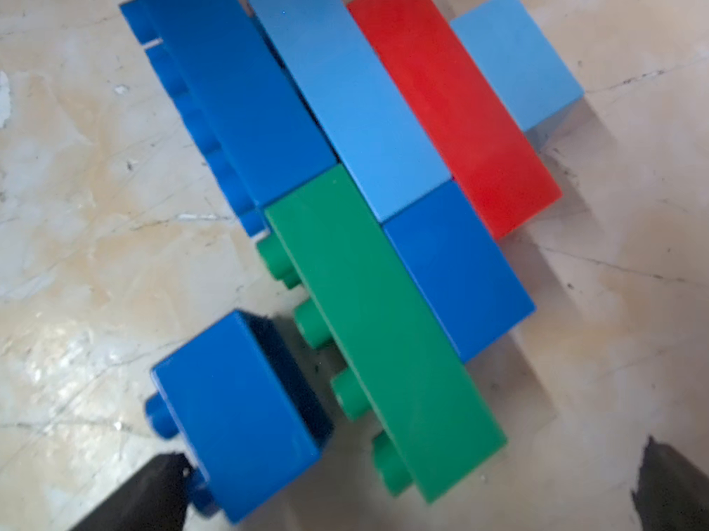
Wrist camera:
**If the gripper moves 20 mm in the direction it points, is it still short of the light blue block near 370,133, or not?**
Yes.

**am i left of the loose small dark blue brick near 240,411**
No.

**For the fingers to point straight at the light blue block near 370,133, how much horizontal and vertical travel is needed (mm)? No need to be exact. Number only. Use signs: + is right and down.**
(-9, -56)

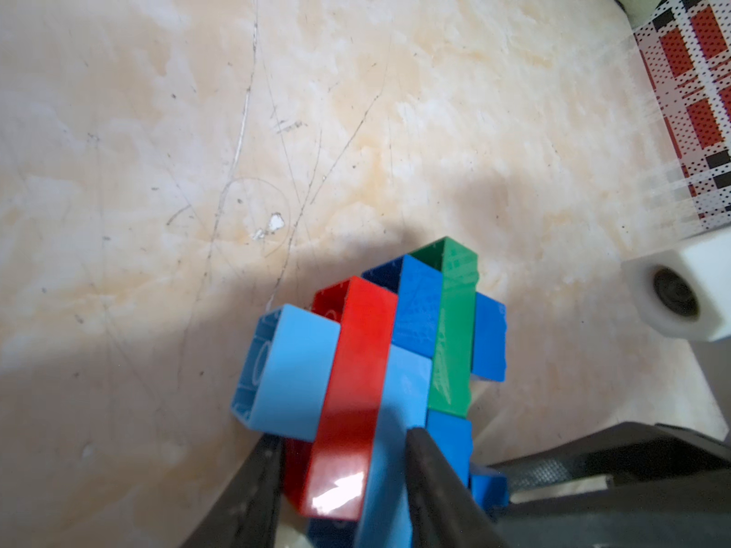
**For the fingers to point straight at the red brick near 355,361, how much horizontal and vertical travel is needed (mm)? No need to be exact. Number only. Positive means right and down.**
(4, -23)

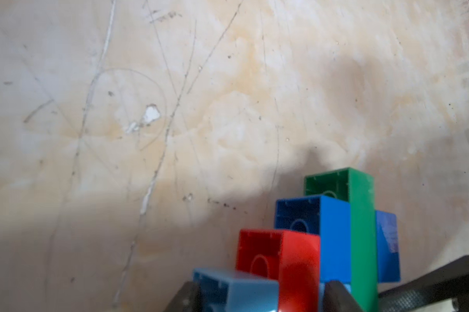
**For the fingers to point straight at the red strip near 292,280, how much horizontal and vertical travel is needed (mm)? No need to be exact. Number only. Use signs: + is right and down.**
(10, -9)

